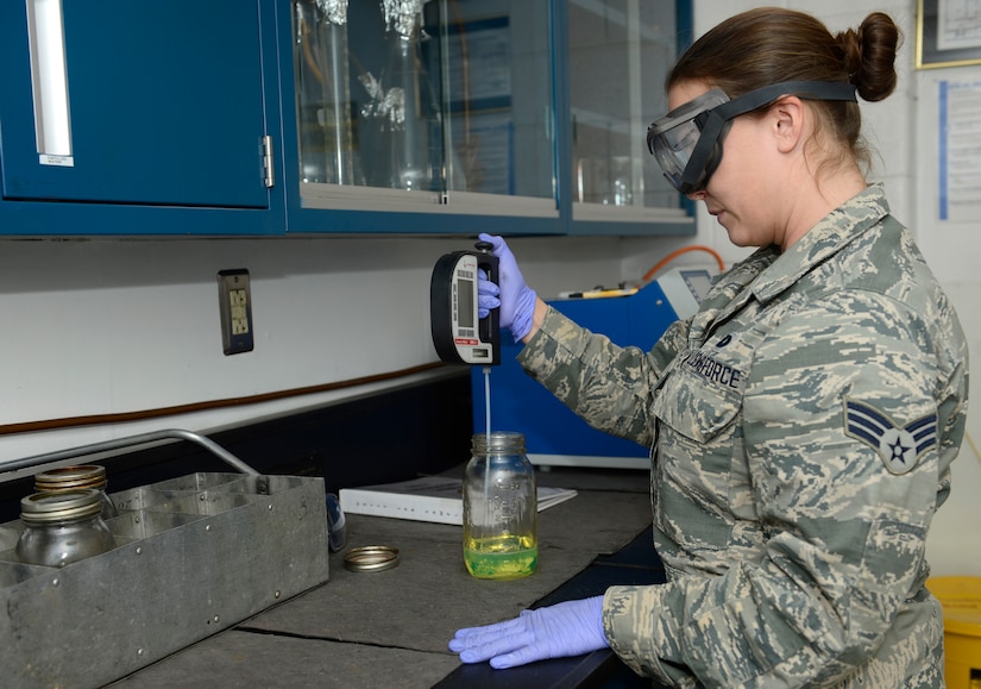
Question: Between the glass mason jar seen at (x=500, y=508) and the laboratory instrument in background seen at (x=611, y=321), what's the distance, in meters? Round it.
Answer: 0.6

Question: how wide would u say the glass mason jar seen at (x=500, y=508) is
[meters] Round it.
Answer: 0.1

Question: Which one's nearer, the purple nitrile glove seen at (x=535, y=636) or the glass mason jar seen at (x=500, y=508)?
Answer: purple nitrile glove

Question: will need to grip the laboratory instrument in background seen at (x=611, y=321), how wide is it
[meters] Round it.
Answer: 0.4

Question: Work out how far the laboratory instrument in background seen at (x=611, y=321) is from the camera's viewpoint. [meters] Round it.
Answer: 2.4

